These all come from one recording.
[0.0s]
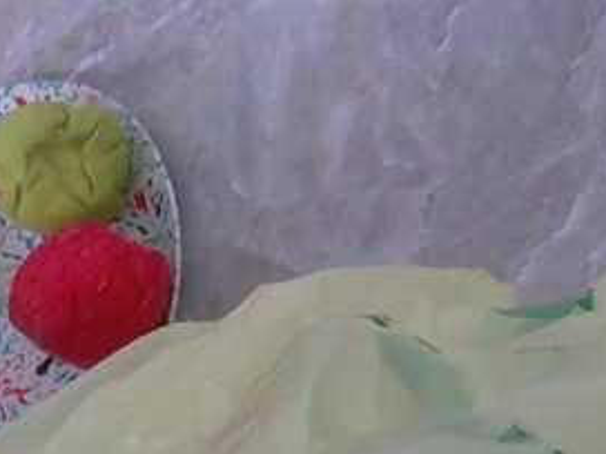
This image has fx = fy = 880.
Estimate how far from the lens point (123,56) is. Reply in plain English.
Point (123,56) lies at roughly 0.513 m from the camera.
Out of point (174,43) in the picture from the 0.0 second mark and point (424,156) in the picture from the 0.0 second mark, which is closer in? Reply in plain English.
Comparing how far point (174,43) in the picture from the 0.0 second mark and point (424,156) in the picture from the 0.0 second mark are from the camera, the nearer is point (424,156) in the picture from the 0.0 second mark.
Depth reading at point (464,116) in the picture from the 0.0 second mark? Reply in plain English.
The camera depth at point (464,116) in the picture from the 0.0 second mark is 0.392 m.
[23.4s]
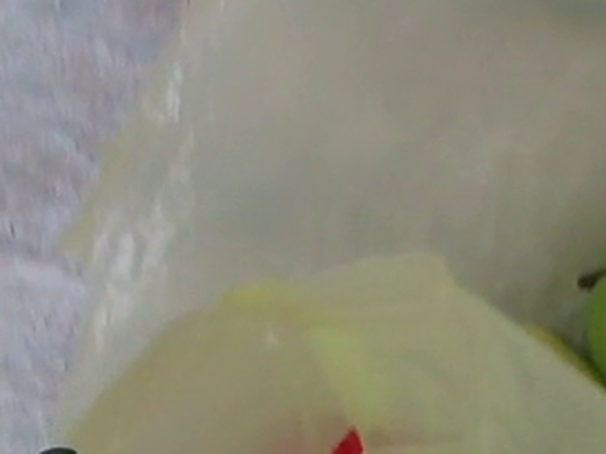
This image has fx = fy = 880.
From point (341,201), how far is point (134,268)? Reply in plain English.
The estimated distance from point (134,268) to point (341,201) is 0.061 m.
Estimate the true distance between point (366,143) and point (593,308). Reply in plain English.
The distance separating point (366,143) and point (593,308) is roughly 0.085 m.
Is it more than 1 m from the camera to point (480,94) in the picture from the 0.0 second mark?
no
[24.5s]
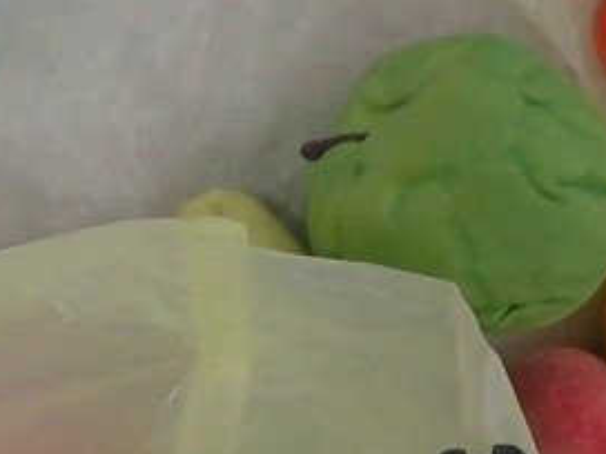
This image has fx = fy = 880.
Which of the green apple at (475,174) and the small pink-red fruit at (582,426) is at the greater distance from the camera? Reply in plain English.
Given the green apple at (475,174) and the small pink-red fruit at (582,426), the farther one from the lens is the small pink-red fruit.
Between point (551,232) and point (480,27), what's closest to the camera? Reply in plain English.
In the comparison between point (551,232) and point (480,27), the closer to the camera is point (551,232).
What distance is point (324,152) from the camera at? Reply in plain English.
The distance from the camera to point (324,152) is 0.196 m.
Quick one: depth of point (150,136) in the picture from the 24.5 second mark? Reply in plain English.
The distance from the camera to point (150,136) in the picture from the 24.5 second mark is 0.213 m.
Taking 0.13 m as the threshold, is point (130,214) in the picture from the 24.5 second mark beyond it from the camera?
yes
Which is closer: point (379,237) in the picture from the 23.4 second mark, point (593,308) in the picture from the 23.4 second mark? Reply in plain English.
Weighing point (379,237) in the picture from the 23.4 second mark against point (593,308) in the picture from the 23.4 second mark for camera distance, the nearer is point (593,308) in the picture from the 23.4 second mark.
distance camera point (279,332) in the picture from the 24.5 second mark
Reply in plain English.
The camera is separated from point (279,332) in the picture from the 24.5 second mark by 0.183 m.
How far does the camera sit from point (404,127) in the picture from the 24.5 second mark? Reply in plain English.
Relative to the camera, point (404,127) in the picture from the 24.5 second mark sits at a depth of 0.177 m.
